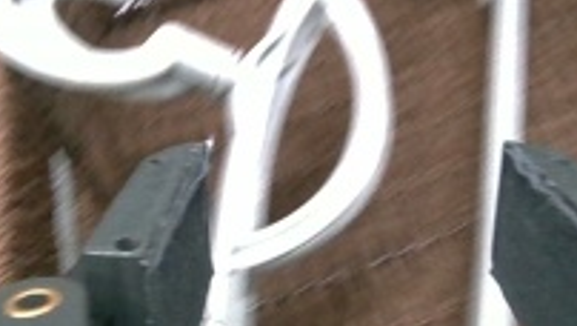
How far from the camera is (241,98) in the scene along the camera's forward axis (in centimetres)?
19.7

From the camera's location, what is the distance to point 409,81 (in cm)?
29.0

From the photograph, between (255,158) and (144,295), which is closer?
(144,295)

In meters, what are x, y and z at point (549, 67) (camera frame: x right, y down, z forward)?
(0.119, -0.044, 0.281)

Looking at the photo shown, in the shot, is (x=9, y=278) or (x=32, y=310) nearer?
(x=32, y=310)

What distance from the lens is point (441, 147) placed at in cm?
26.7

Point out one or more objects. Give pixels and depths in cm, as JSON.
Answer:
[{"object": "basket", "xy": [312, 112], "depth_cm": 28.8}]

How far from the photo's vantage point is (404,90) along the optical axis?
28.8cm

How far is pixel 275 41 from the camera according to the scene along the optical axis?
208 mm

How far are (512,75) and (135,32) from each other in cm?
19.5

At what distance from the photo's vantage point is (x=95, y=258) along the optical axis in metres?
0.073

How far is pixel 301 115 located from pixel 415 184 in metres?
0.063

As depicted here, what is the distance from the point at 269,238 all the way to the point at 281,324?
66mm

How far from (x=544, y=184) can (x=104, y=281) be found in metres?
0.060

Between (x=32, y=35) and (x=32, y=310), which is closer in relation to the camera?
(x=32, y=310)

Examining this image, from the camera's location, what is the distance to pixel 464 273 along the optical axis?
0.235 m

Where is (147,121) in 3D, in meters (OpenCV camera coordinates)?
(-0.068, -0.020, 0.300)

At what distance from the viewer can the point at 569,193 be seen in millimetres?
83
